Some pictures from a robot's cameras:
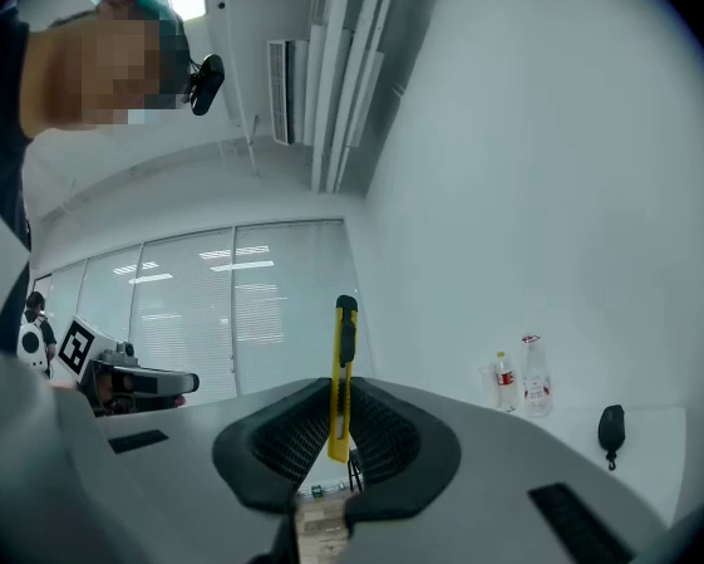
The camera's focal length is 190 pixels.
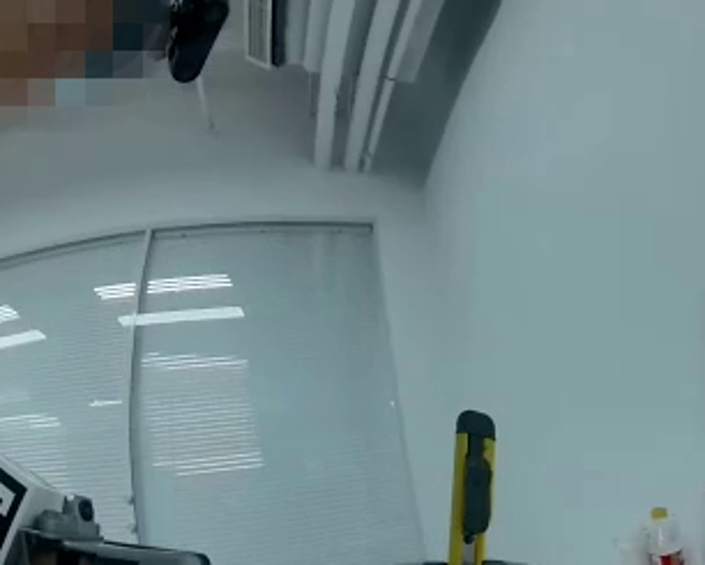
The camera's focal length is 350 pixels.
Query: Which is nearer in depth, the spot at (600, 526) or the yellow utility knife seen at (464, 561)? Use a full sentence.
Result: Between the spot at (600, 526) and the yellow utility knife seen at (464, 561), the one closer to the camera is the yellow utility knife seen at (464, 561).
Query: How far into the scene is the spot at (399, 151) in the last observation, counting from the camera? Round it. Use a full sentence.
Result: The picture puts the spot at (399, 151) in the last observation at a depth of 2.2 metres.
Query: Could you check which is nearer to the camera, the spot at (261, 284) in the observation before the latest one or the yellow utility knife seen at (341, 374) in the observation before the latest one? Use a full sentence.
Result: From the camera's viewpoint, the closer of the spot at (261, 284) in the observation before the latest one and the yellow utility knife seen at (341, 374) in the observation before the latest one is the yellow utility knife seen at (341, 374) in the observation before the latest one.
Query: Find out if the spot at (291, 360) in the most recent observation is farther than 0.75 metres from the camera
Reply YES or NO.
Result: YES
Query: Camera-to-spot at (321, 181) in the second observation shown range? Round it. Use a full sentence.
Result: Relative to the camera, the spot at (321, 181) in the second observation shown sits at a depth of 2.0 metres.
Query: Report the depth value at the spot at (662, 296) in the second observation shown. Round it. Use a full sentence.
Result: The spot at (662, 296) in the second observation shown appears at a camera distance of 0.5 metres.
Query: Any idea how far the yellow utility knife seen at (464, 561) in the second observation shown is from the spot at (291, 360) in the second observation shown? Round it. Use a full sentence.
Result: A straight line from the yellow utility knife seen at (464, 561) in the second observation shown to the spot at (291, 360) in the second observation shown would be 1.5 metres long.
